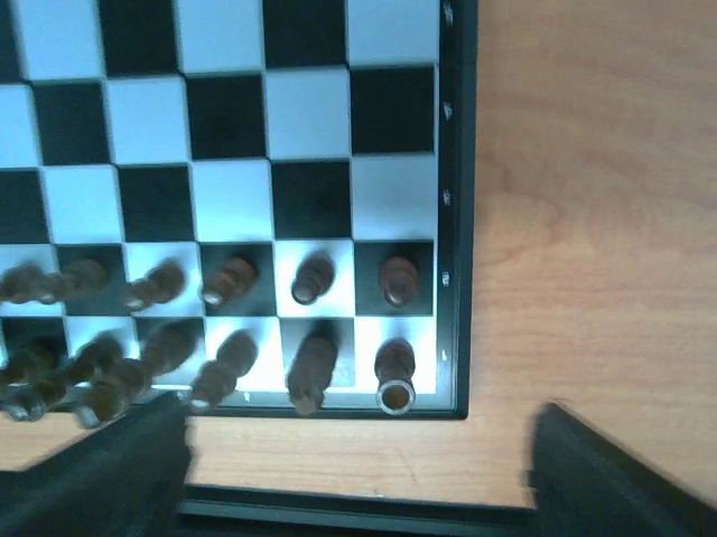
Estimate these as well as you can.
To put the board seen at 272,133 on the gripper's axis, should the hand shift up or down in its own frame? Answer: up
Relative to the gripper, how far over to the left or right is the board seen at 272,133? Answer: 36 mm left
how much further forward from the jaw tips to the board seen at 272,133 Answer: 100 mm
